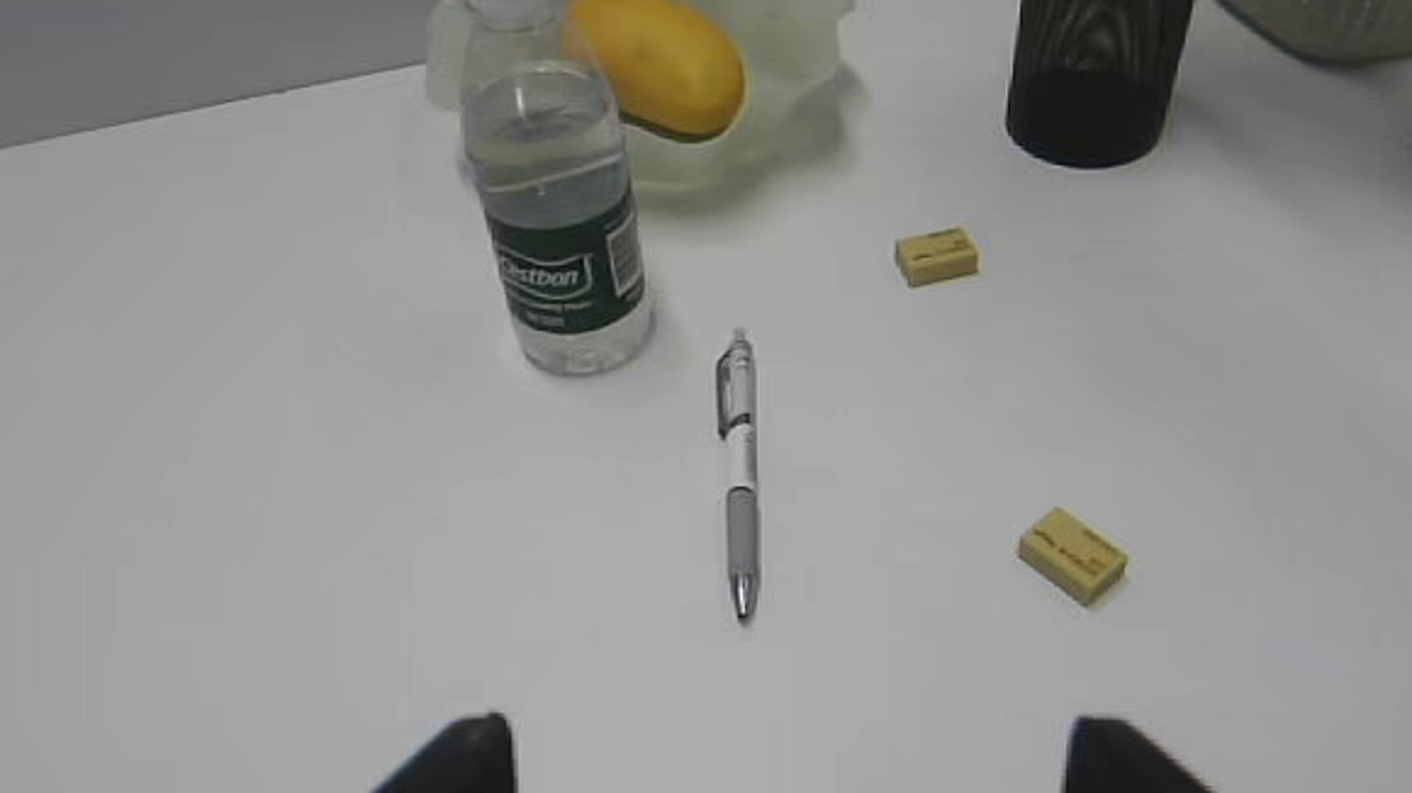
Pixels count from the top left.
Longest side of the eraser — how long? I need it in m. Roughly 0.035 meters.
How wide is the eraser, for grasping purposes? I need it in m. 0.023 meters wide.
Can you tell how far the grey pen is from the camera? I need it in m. 0.459 meters or so.
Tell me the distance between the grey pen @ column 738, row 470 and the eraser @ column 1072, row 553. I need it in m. My estimate is 0.127 meters.
